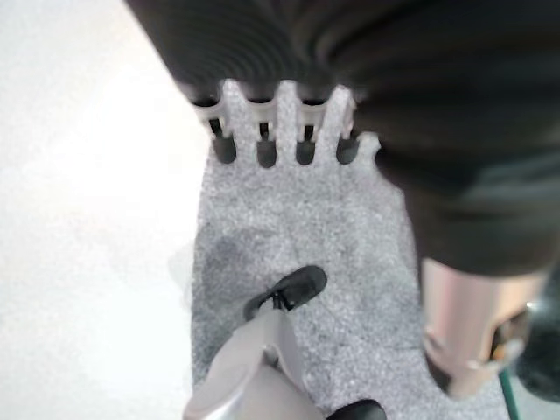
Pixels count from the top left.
camera depth of the surface at (x=57, y=285) ... 605 mm.
the surface at (x=360, y=69) z-depth ... 46 mm.
the surface at (x=155, y=202) distance from lens ... 637 mm.
the surface at (x=227, y=219) camera distance ... 641 mm.
the surface at (x=116, y=106) depth ... 655 mm.
lens-to-surface at (x=18, y=259) distance ... 604 mm.
